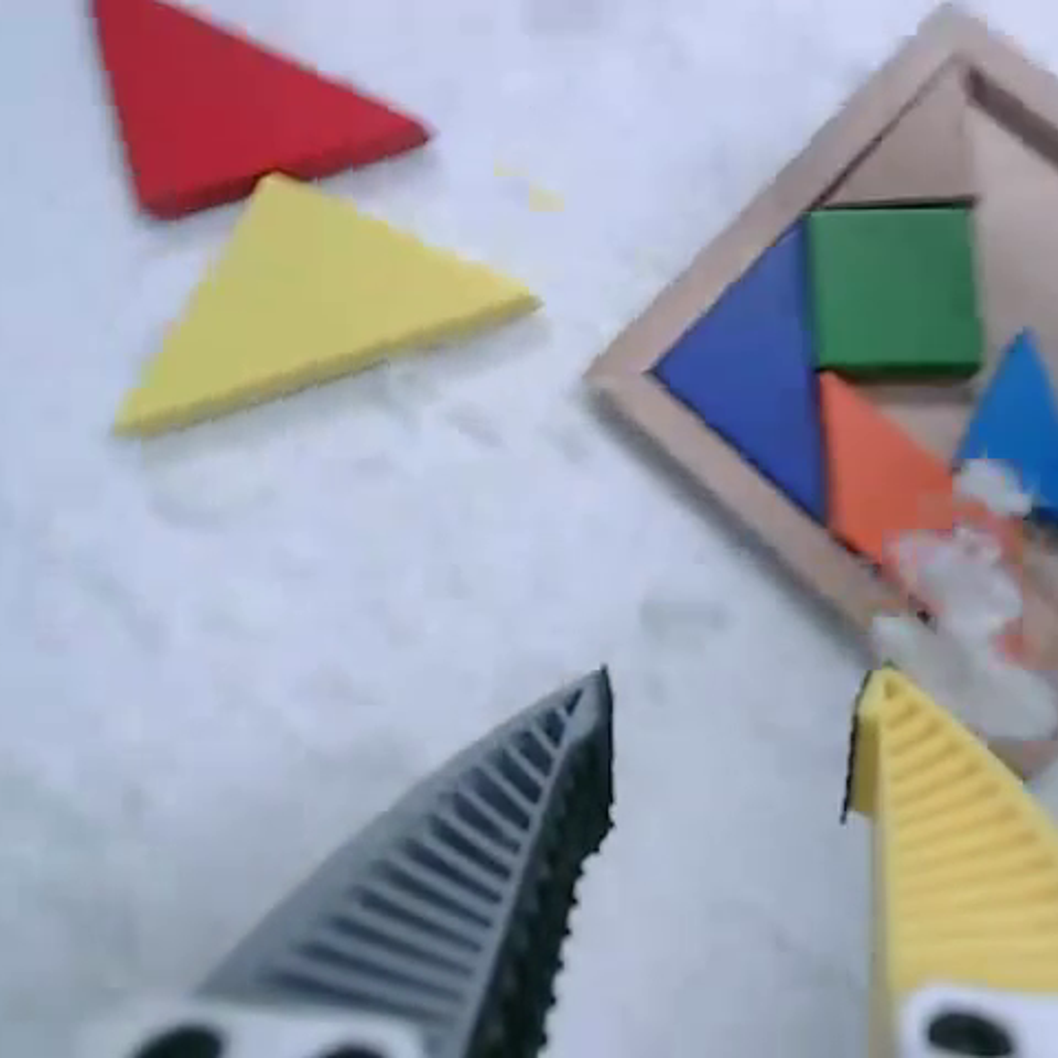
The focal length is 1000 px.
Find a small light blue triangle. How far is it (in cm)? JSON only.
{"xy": [1034, 430], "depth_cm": 18.9}
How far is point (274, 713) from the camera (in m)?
0.191
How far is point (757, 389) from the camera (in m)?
0.190
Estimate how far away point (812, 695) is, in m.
0.189
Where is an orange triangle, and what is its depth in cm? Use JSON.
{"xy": [880, 483], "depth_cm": 18.5}
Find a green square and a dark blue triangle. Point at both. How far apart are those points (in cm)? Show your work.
Green square: at (891, 289), depth: about 18.9 cm
Dark blue triangle: at (757, 375), depth: about 19.0 cm
Difference across the image: about 3.0 cm
Depth difference = 19.0 - 18.9 = 0.1 cm
Straight-line distance = sqrt(difference across the image^2 + depth difference^2) = sqrt(3.0^2 + 0.1^2) = 3.0 cm
